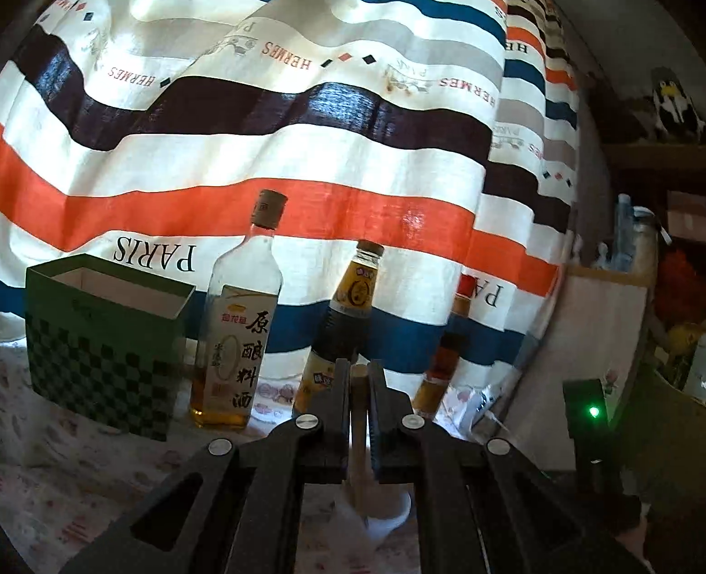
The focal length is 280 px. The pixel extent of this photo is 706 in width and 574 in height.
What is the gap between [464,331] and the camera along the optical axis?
0.415 meters

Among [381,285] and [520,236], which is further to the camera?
[520,236]

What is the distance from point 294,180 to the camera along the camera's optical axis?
279 millimetres

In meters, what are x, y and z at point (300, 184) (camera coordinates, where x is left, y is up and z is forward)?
(0.056, 0.110, 0.282)

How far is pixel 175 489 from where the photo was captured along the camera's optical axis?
0.145 feet

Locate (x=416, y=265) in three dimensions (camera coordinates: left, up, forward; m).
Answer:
(-0.071, 0.024, 0.308)

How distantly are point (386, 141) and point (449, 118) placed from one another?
0.291 ft

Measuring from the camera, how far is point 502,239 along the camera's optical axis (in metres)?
0.391

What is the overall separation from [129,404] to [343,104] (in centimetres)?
38.0

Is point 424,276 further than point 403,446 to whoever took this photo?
Yes

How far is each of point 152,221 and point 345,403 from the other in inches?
12.17

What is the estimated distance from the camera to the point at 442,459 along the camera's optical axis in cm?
5.9

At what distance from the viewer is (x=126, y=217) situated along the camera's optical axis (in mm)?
231

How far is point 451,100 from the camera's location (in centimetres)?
28.7

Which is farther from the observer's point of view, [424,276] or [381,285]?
[381,285]

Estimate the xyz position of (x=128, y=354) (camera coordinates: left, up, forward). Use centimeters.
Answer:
(18.4, -5.3, 17.0)

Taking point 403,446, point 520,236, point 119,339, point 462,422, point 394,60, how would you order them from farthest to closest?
point 462,422 > point 520,236 > point 394,60 > point 119,339 > point 403,446

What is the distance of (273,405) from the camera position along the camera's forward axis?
344 millimetres

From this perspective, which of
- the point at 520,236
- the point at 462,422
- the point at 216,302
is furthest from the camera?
the point at 462,422

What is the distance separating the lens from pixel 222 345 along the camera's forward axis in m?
0.238

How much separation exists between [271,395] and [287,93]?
0.400 meters

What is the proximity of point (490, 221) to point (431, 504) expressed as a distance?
1.450ft

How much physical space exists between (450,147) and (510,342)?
35.1 cm
